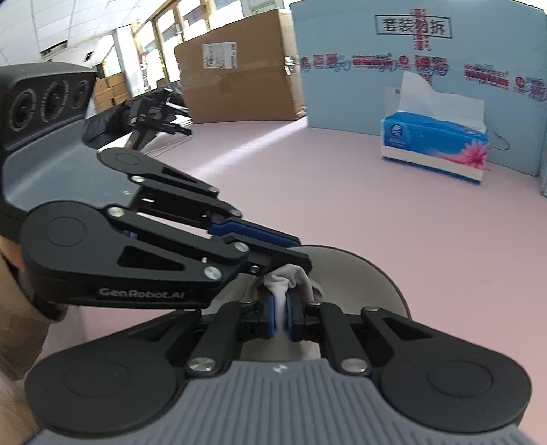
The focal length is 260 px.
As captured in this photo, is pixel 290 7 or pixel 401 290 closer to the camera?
pixel 401 290

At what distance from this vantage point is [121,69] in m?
3.75

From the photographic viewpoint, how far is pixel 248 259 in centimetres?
12.7

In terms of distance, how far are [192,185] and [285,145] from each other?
0.33 m

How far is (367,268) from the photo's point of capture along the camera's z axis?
0.14m

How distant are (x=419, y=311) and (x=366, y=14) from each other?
0.45 meters

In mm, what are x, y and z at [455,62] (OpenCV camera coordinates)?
(275, -246, 264)

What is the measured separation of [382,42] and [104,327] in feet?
1.77

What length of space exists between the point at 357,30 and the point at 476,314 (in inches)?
17.59

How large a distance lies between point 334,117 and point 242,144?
7.60 inches

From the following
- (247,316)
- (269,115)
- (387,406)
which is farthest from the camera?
(269,115)

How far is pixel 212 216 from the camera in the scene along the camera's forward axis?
15.0cm

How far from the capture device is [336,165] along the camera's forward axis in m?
0.36

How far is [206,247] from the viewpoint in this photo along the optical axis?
0.11m

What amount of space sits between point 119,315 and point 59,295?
0.527 ft

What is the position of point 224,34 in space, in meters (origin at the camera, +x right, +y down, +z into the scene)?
(-0.129, -0.486, 0.532)

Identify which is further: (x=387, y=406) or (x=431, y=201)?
(x=431, y=201)

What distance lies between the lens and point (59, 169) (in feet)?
0.34

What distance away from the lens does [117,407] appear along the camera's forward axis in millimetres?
34

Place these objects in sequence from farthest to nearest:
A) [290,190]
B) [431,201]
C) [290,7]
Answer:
[290,7], [290,190], [431,201]

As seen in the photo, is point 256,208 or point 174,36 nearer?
point 256,208

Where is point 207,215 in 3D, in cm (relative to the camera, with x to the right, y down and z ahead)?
(-4.0, -0.4, 15.3)

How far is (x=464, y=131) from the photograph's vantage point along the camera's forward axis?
255 millimetres
